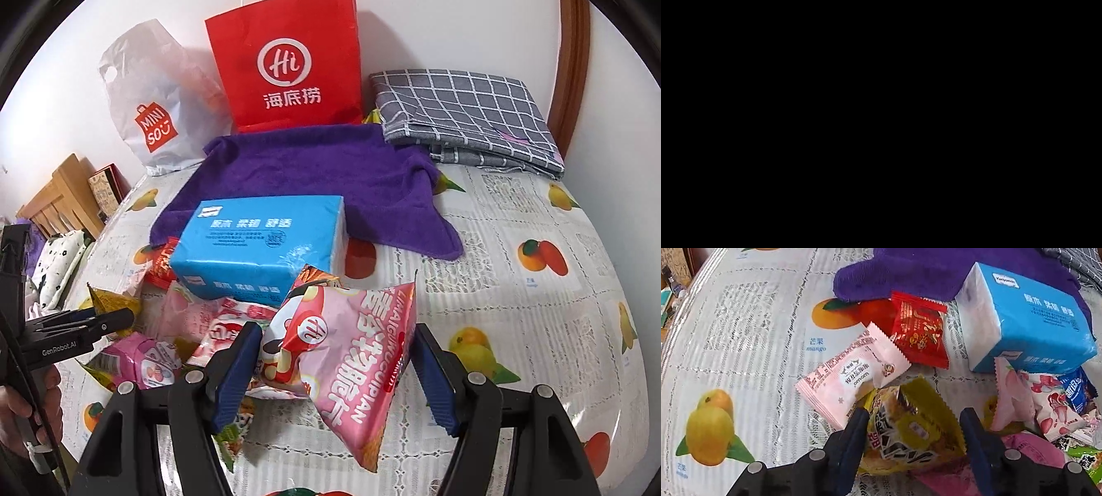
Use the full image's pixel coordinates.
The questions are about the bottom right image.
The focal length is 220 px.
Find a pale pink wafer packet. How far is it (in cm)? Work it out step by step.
Location: (854, 372)
Opposite edges: (815, 410), (892, 340)
Span in the image = sqrt((892 - 815)^2 + (410 - 340)^2) = 104 px
True span ≈ 7.2 cm
Distance from the camera = focal length * true span / span in the image = 220 * 7.2 / 104 = 15.2 cm
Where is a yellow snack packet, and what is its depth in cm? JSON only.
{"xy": [914, 426], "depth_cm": 9.7}
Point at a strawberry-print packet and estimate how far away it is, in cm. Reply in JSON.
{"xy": [1057, 405], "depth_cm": 16.7}
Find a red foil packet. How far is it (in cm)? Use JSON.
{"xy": [921, 333], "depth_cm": 17.4}
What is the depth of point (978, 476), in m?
0.079
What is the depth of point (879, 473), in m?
0.116
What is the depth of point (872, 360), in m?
0.150
